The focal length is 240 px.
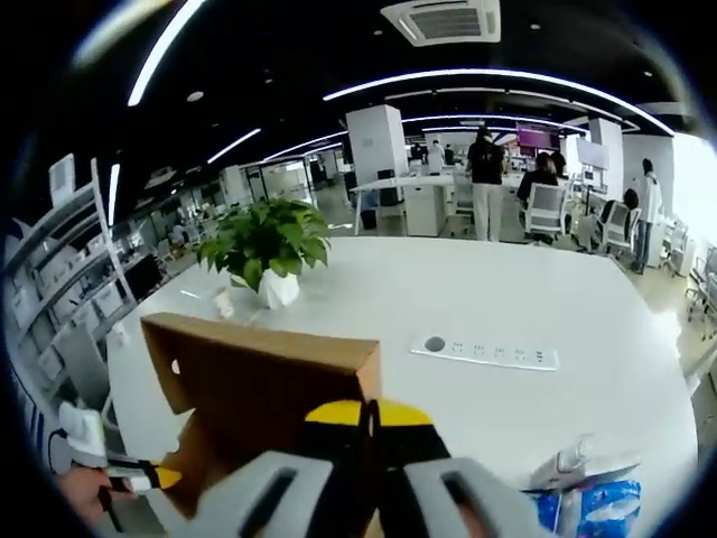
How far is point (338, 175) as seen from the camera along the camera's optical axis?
217.30 inches

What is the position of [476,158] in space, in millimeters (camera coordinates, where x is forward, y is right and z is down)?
(2076, 1158, -1399)

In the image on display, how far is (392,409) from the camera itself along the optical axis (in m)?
0.095

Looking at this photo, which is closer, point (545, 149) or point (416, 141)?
point (545, 149)

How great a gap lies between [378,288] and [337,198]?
5.172m

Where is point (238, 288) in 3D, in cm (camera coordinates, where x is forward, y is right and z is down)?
(81.3, -50.6, 0.1)

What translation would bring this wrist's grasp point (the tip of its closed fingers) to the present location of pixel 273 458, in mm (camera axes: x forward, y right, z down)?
(-73, -41, -2)

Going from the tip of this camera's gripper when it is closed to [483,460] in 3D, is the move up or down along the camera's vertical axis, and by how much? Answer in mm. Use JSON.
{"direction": "down", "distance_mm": 174}

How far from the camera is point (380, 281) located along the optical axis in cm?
68.5

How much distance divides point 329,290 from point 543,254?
75.6 cm

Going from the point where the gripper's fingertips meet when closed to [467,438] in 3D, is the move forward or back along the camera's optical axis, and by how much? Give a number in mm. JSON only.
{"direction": "forward", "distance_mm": 134}

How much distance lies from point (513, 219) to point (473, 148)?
923mm

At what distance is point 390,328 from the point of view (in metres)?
0.501

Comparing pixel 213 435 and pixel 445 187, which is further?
pixel 445 187

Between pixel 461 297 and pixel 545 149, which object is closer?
pixel 461 297

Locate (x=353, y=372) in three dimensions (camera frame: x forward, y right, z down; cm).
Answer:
(9.8, -0.7, 3.6)

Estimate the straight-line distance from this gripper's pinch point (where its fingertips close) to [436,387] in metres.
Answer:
0.269

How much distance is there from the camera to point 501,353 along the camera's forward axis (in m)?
0.380

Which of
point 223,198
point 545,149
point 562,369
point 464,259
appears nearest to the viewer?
point 562,369

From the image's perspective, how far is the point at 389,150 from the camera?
4524mm

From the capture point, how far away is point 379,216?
156.21 inches

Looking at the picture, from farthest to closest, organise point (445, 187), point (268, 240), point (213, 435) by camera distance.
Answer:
point (445, 187) → point (268, 240) → point (213, 435)

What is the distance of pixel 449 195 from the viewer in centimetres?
289.6

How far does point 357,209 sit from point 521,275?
3366mm

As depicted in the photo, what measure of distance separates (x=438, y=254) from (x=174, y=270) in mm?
4775

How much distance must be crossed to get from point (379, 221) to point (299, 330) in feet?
12.174

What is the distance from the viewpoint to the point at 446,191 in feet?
9.676
